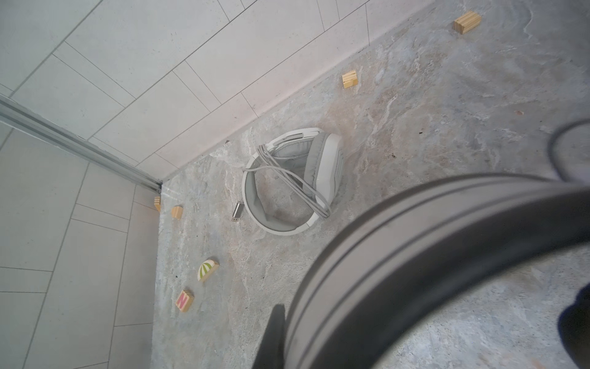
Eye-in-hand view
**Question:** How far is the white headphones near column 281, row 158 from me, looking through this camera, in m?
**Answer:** 0.377

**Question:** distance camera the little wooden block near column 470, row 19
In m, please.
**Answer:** 0.389

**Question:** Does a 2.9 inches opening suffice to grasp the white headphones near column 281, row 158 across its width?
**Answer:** No

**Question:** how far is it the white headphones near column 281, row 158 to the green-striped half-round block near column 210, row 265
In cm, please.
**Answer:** 25.7

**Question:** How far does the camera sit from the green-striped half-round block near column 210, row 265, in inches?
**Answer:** 17.1

